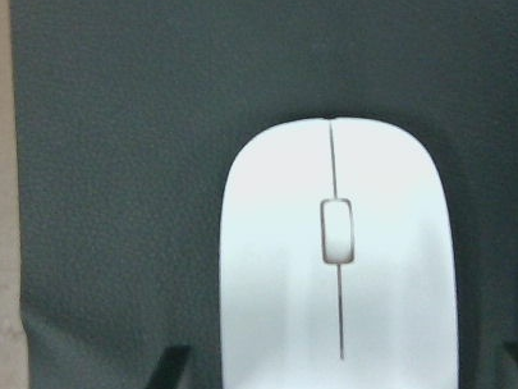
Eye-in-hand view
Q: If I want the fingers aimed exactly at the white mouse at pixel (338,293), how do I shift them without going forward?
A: 0.1 inches to the left, 1.0 inches up
